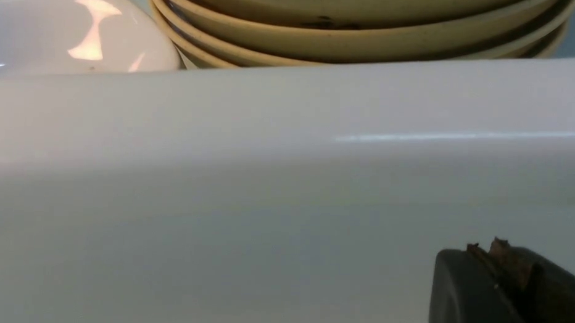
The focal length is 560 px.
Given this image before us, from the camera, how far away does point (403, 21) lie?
22.6cm

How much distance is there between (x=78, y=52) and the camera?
300 millimetres

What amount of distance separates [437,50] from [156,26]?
14.1 cm

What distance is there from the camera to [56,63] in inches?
11.66

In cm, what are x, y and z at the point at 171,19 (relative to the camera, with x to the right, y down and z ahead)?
(-5.5, -6.7, 26.1)

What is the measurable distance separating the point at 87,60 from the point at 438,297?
9.58 inches

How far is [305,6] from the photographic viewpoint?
0.730ft

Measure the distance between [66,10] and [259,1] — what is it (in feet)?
0.431

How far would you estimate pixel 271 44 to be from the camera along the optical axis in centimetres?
23.7

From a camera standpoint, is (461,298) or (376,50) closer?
(461,298)

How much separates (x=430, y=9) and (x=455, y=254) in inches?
5.45

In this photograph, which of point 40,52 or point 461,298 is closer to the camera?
point 461,298

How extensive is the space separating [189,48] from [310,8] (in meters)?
0.067

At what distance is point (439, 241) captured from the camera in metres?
0.174

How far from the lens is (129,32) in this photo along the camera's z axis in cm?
29.5

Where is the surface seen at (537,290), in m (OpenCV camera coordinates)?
(0.043, 0.022, 0.098)

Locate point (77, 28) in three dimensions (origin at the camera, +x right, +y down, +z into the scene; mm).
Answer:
(-115, -73, 302)

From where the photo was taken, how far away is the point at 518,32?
0.809 feet

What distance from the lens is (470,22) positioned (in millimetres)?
228

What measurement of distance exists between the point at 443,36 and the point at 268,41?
0.073 meters
